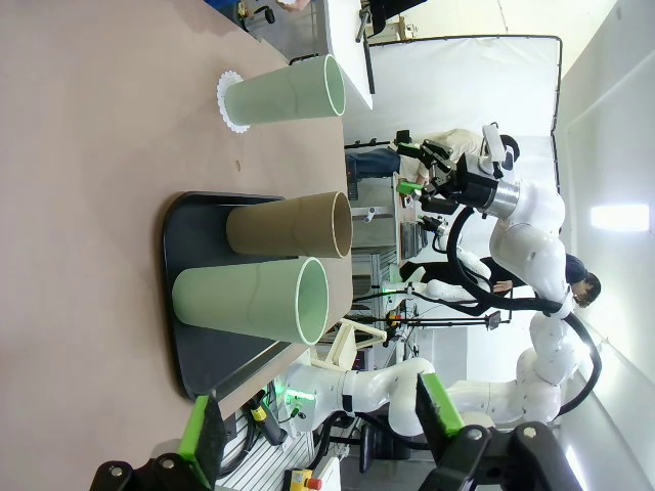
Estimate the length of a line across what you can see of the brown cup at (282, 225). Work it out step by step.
Actual size ≈ 16.7 cm
Opposite edges: (226, 225), (352, 225)
Size in pixels = 352 - 226 = 126 px
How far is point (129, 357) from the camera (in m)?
0.316
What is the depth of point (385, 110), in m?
2.975
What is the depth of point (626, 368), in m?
2.245
